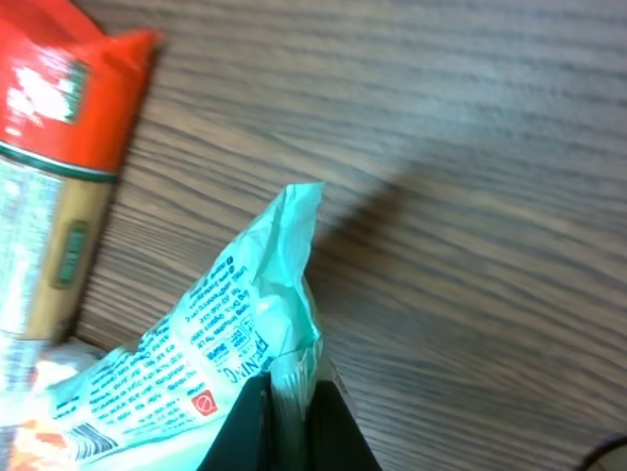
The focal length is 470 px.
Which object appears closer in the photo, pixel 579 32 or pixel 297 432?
pixel 297 432

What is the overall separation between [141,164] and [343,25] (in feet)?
0.356

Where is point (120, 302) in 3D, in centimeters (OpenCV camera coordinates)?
(-9.4, 3.2, 22.6)

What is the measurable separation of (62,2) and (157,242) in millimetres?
116

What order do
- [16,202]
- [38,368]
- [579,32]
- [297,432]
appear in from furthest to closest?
[38,368] → [16,202] → [579,32] → [297,432]

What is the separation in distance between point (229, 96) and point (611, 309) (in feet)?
0.568

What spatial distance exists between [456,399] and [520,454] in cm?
3.3

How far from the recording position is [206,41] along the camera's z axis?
0.655ft

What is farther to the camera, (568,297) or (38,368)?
(38,368)

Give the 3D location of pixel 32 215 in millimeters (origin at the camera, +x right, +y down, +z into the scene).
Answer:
(-118, -9, 192)

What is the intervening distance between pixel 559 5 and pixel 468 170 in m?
0.066

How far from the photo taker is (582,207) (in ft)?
0.578

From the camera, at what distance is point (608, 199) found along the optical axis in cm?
17.4

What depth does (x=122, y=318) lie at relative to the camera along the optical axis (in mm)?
227

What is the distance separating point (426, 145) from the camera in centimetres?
18.5

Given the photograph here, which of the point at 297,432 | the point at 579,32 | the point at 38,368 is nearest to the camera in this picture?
the point at 297,432

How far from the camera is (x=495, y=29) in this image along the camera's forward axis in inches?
6.88

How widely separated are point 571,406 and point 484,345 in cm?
4.0

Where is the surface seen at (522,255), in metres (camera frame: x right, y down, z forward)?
(0.080, 0.008, 0.183)

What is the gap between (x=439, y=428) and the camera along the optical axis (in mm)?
199

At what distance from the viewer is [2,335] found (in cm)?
20.6

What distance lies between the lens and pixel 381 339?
0.200 meters
